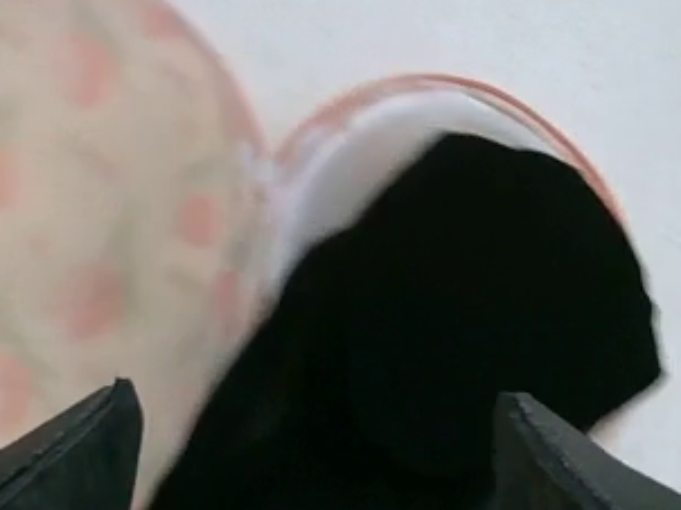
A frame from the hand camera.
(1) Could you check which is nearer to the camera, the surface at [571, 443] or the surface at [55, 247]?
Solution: The surface at [571, 443].
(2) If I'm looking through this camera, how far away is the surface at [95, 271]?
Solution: Roughly 31.8 cm.
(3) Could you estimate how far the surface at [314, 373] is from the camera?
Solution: Roughly 30.8 cm.
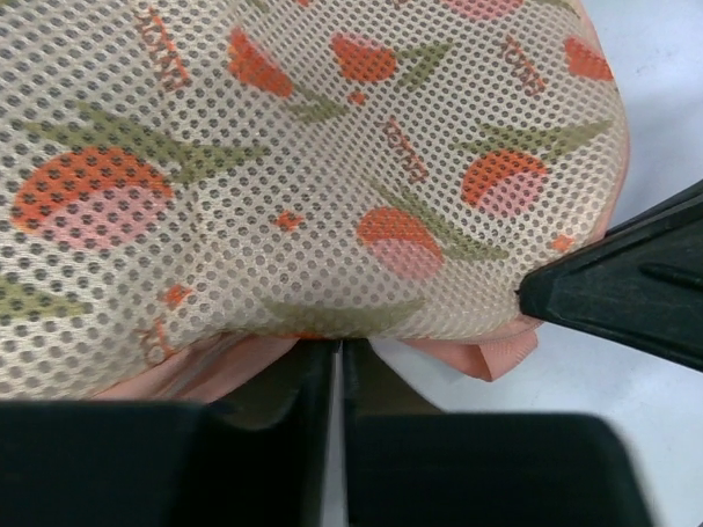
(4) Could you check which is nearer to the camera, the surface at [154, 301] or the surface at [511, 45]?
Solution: The surface at [154, 301].
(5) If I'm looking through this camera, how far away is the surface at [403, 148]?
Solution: Roughly 14.2 cm.
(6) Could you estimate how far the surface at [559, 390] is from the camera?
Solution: Roughly 21.4 cm.
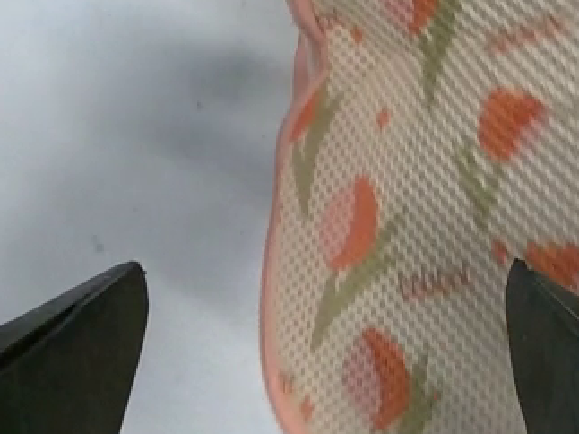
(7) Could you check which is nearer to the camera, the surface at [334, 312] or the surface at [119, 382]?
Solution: The surface at [119, 382].
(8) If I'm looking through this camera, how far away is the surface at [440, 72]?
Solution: Roughly 19.3 cm.
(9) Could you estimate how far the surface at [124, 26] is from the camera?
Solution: Roughly 32.5 cm.
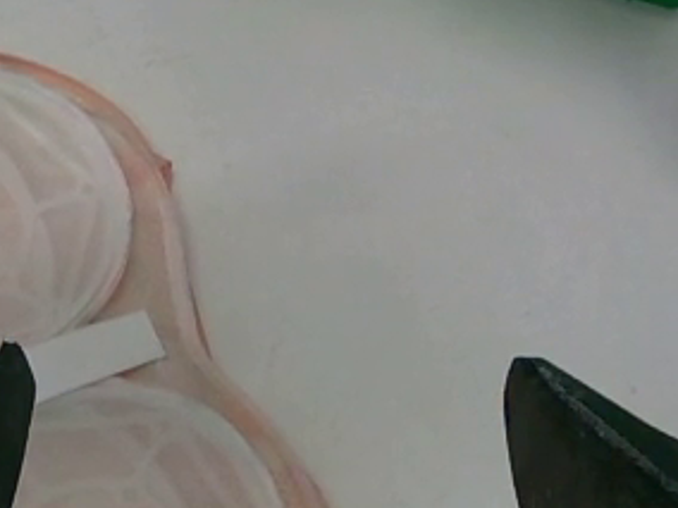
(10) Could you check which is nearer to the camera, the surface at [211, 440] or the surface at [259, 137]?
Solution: The surface at [211, 440].
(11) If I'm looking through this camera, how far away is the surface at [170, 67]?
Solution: Roughly 46.7 cm.
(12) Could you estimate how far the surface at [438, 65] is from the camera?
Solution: Roughly 53.0 cm.
